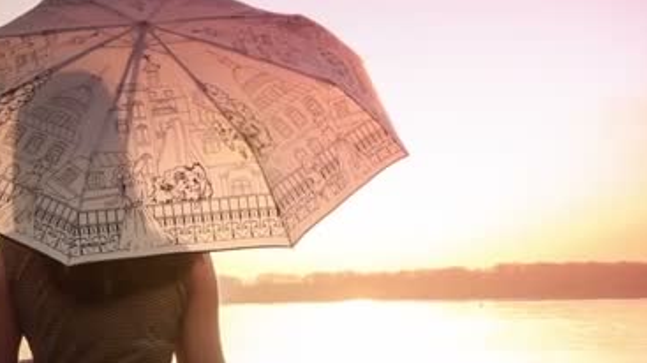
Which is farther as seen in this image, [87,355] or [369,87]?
[369,87]

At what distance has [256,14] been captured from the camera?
5277 millimetres

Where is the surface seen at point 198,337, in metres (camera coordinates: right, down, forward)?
(-0.32, 0.40, 4.58)

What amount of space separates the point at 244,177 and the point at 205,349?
576mm

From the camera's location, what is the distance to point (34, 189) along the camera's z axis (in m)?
4.66

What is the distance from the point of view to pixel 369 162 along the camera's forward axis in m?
5.14

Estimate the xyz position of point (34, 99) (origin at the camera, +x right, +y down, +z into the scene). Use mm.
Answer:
(-788, -224, 4826)

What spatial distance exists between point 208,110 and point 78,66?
0.38 meters

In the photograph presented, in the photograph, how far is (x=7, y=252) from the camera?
4.59 metres

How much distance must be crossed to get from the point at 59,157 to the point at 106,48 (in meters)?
0.40

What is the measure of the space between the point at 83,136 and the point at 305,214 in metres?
0.69

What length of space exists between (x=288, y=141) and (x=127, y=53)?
53 cm

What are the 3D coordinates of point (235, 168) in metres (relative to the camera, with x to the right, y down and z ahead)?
(-0.25, -0.04, 4.93)

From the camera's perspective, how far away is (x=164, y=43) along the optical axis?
16.1 ft

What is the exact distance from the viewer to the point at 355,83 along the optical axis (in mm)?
5267

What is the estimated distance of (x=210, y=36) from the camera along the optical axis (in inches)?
197

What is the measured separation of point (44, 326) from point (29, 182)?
0.41m

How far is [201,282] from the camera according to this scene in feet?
15.0

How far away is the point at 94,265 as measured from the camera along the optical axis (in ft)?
14.9

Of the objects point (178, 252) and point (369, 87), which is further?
point (369, 87)
